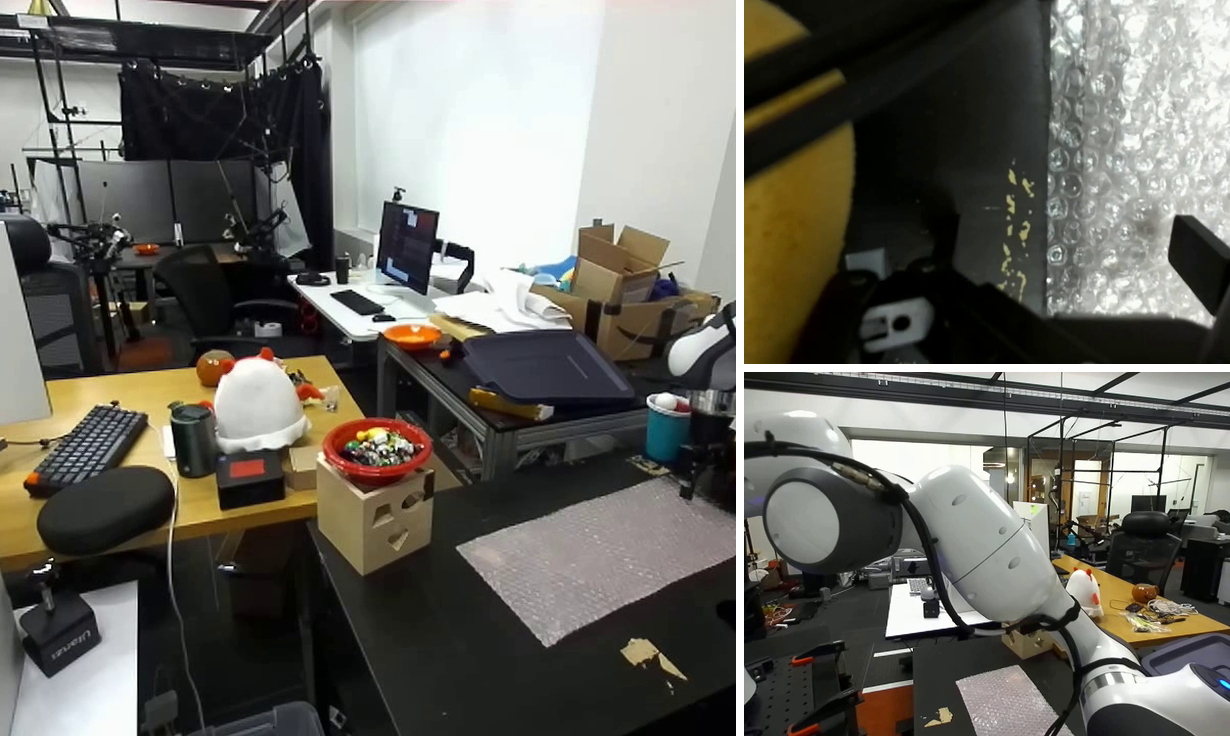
Prompt: How much distance lies between the plastic sheet at pixel [1184, 131] and the point at [1014, 110], point to point, in cm?
Response: 7 cm

Prompt: How much distance lies between the point at [1129, 306] and the point at [1075, 82], point to point, in cm?
Response: 11 cm

Prompt: How much distance lies between the point at [1028, 357] and the point at [1218, 356], point to point, in cm?
Response: 4 cm

Prompt: How much distance lies between the point at [1087, 17] and the point at [1142, 253], point to point, in cm?
Response: 11 cm

Prompt: distance camera the point at [1028, 357]
I need it in cm.
Response: 7 cm

